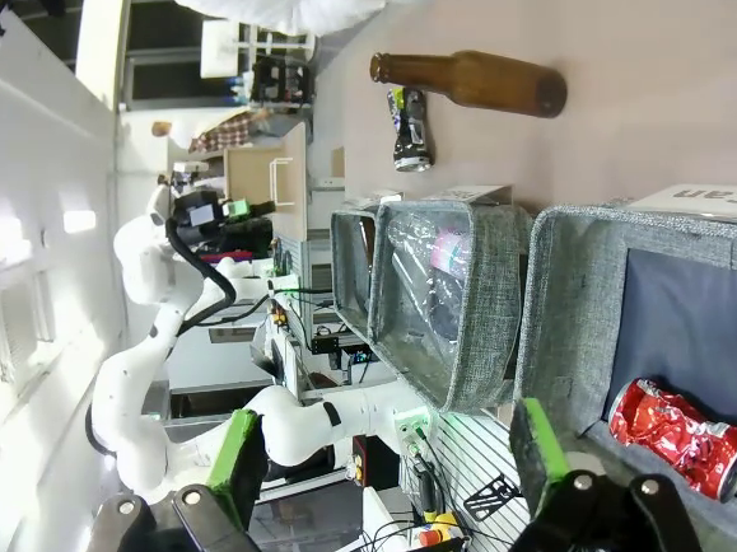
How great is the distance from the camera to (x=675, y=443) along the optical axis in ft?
0.865

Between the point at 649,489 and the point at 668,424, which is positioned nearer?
the point at 649,489

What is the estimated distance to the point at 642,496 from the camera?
0.089 m

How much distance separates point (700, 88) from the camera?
261mm

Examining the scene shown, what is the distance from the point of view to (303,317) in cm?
231.3

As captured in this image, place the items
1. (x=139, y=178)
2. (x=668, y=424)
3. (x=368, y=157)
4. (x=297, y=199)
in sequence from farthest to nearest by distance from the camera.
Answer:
1. (x=139, y=178)
2. (x=297, y=199)
3. (x=368, y=157)
4. (x=668, y=424)

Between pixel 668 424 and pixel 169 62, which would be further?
pixel 169 62

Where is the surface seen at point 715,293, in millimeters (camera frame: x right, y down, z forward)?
(247, 10, 263)

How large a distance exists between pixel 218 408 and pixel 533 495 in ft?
19.776

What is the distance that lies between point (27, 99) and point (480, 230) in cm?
346.1

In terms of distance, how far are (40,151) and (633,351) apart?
374.4 centimetres

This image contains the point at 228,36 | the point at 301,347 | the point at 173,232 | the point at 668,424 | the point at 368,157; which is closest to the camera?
the point at 668,424

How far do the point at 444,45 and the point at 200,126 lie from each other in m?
5.044

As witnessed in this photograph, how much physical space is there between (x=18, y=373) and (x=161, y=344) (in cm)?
222.5

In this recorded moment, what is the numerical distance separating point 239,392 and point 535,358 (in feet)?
18.482

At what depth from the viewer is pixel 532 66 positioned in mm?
397

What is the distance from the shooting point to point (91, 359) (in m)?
3.592

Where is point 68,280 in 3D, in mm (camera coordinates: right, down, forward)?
(-2481, 18, 3258)

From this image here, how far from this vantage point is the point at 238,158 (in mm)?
2381

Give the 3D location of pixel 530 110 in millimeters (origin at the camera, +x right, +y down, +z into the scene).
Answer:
(156, -162, 410)

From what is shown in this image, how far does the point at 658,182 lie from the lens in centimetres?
31.6

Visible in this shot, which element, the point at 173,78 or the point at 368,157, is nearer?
the point at 368,157

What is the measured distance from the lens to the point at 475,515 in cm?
67.0
